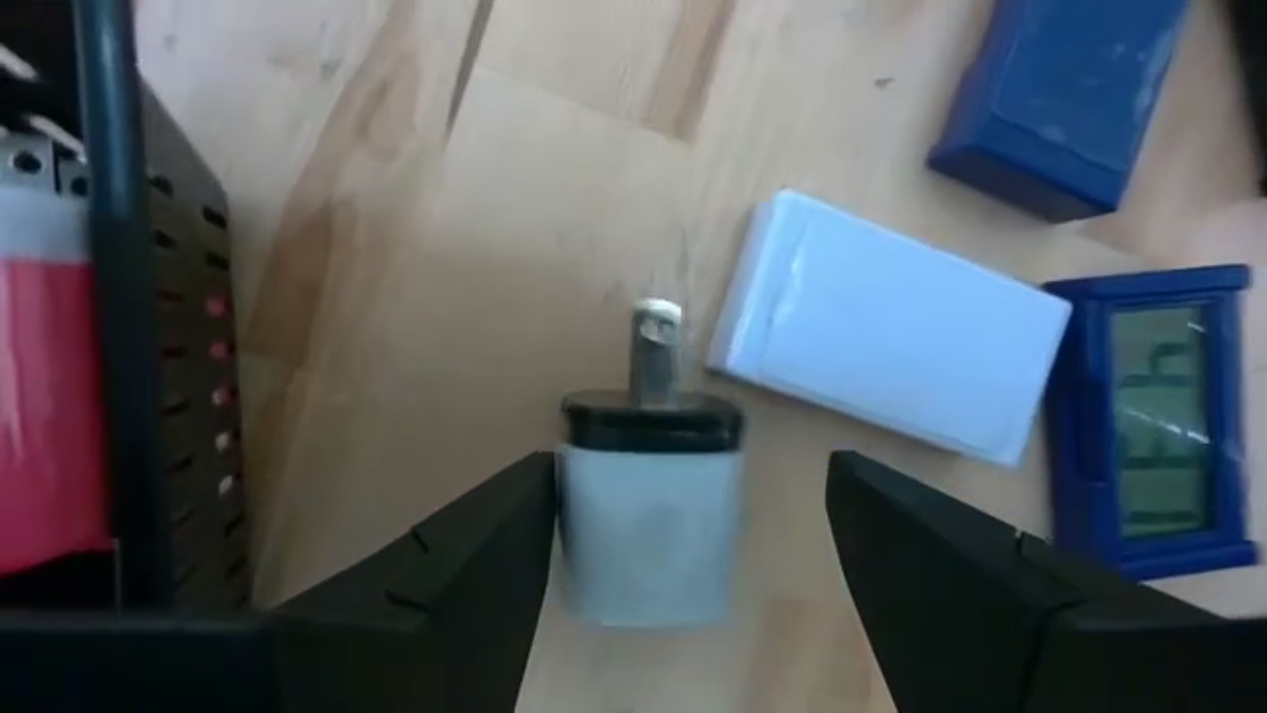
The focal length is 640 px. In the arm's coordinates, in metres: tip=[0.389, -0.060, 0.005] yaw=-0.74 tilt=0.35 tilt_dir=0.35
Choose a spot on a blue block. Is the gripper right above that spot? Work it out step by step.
Blue block: pixel (1040, 141)
Going straight down, the gripper lands at: (698, 474)
Error right in the image ≈ 0.066 m
Error up in the image ≈ 0.059 m
Image right, in the arm's axes = (cos(yaw), sin(yaw)) = (cos(-0.74), sin(-0.74)) = (0.738, -0.674)
Image up, in the arm's axes = (-sin(yaw), cos(yaw)) = (0.674, 0.738)
Move = error right · image right + error up · image up = 0.066 · (0.738, -0.674) + 0.059 · (0.674, 0.738) = (0.088, -0.001) m
Goal = tip + move = (0.389, -0.060) + (0.088, -0.001) = (0.477, -0.061) m
Distance to move = √(0.088² + (-0.001)²) = 0.088 m
Lined up (within 0.02 m)? 0.088 ≥ 0.02, so no
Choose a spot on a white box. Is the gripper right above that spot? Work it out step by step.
White box: pixel (874, 325)
Going straight down, the gripper lands at: (698, 474)
Error right in the image ≈ 0.033 m
Error up in the image ≈ 0.025 m
Image right, in the arm's axes = (cos(yaw), sin(yaw)) = (cos(-0.74), sin(-0.74)) = (0.738, -0.674)
Image up, in the arm's axes = (-sin(yaw), cos(yaw)) = (0.674, 0.738)
Move = error right · image right + error up · image up = 0.033 · (0.738, -0.674) + 0.025 · (0.674, 0.738) = (0.041, -0.004) m
Goal = tip + move = (0.389, -0.060) + (0.041, -0.004) = (0.430, -0.064) m
Distance to move = √(0.041² + (-0.004)²) = 0.041 m
Lined up (within 0.02 m)? 0.041 ≥ 0.02, so no
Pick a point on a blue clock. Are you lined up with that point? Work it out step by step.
Blue clock: pixel (1145, 375)
Going straight down, the gripper lands at: (698, 474)
Error right in the image ≈ 0.093 m
Error up in the image ≈ 0.014 m
Image right, in the arm's axes = (cos(yaw), sin(yaw)) = (cos(-0.74), sin(-0.74)) = (0.738, -0.674)
Image up, in the arm's axes = (-sin(yaw), cos(yaw)) = (0.674, 0.738)
Move = error right · image right + error up · image up = 0.093 · (0.738, -0.674) + 0.014 · (0.674, 0.738) = (0.078, -0.052) m
Goal = tip + move = (0.389, -0.060) + (0.078, -0.052) = (0.467, -0.112) m
Distance to move = √(0.078² + (-0.052)²) = 0.094 m
Lined up (within 0.02 m)? 0.094 ≥ 0.02, so no
